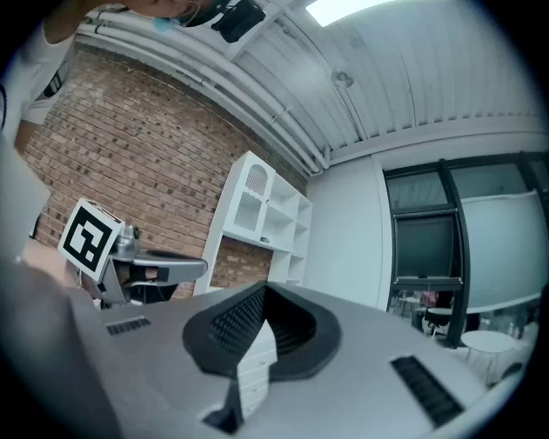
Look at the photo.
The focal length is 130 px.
1. what depth is the spot at pixel (368, 144) at
I need it in feet.
4.6
2. Estimate the distance from the camera to the spot at pixel (380, 207). I need it in feet.
4.0
3. Compared to the spot at pixel (224, 244), how much farther from the lens is the spot at pixel (264, 249), in feet?
1.0
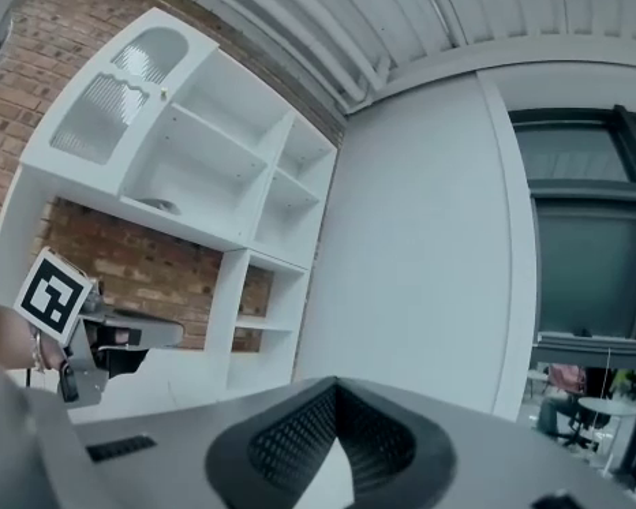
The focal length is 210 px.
4. what depth is the spot at pixel (243, 352) at
I need it in feet.
2.9
5. Estimate the distance from the camera to the spot at pixel (265, 213). I need it in feet.
3.1
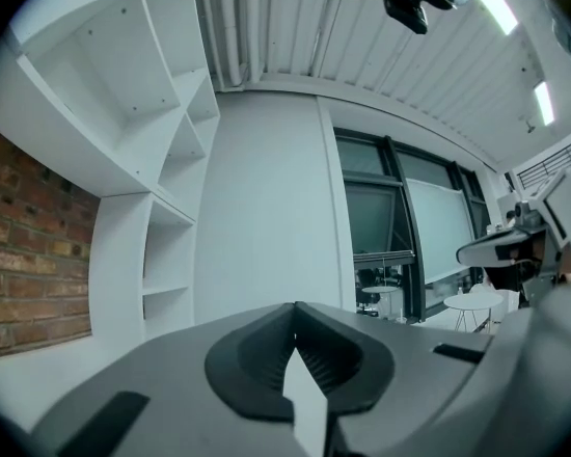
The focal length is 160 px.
6. what depth is the spot at pixel (344, 122) at
I need it in feet.
4.8
7. Estimate the distance from the camera to the spot at pixel (260, 126). I need it in feet.
3.6
